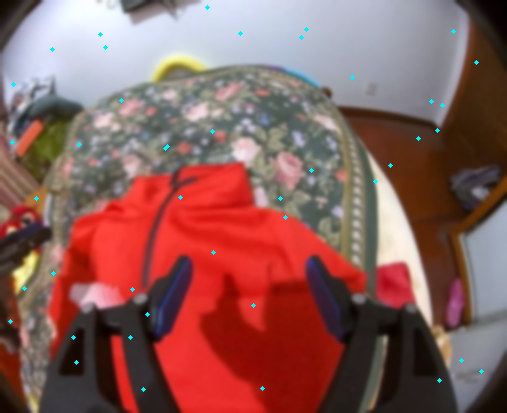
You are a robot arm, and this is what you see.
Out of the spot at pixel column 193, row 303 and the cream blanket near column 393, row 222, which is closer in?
the spot at pixel column 193, row 303
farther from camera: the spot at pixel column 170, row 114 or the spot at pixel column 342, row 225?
the spot at pixel column 170, row 114
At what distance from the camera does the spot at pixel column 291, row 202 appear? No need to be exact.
27 cm
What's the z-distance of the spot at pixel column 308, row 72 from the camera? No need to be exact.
94 cm
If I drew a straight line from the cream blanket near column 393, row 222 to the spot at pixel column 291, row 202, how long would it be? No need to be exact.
18 cm
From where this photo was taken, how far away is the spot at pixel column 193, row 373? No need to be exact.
13 cm
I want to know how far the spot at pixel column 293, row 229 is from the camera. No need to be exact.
20 cm
